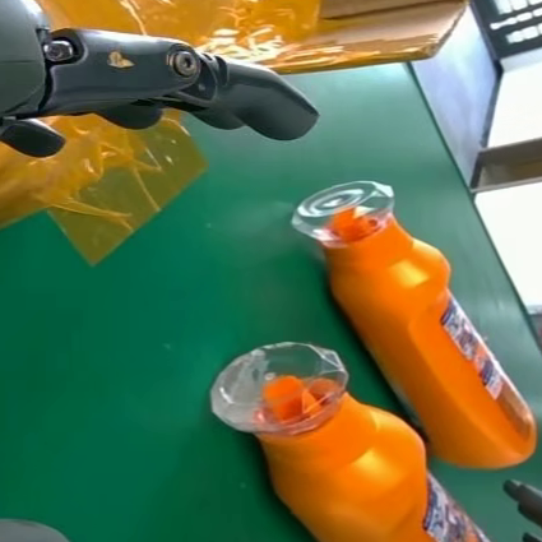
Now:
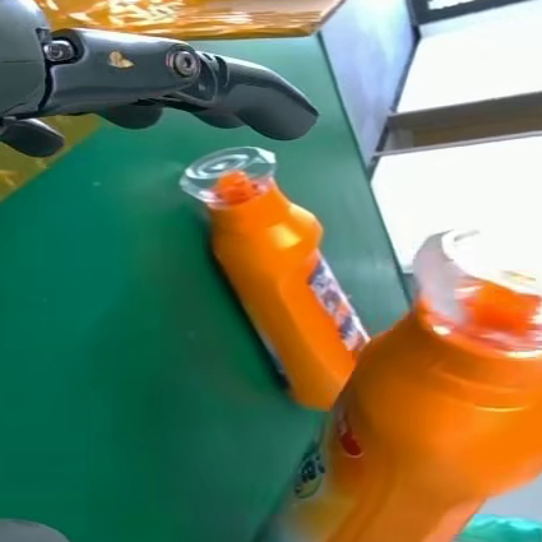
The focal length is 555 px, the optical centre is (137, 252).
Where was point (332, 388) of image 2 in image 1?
[480, 442]
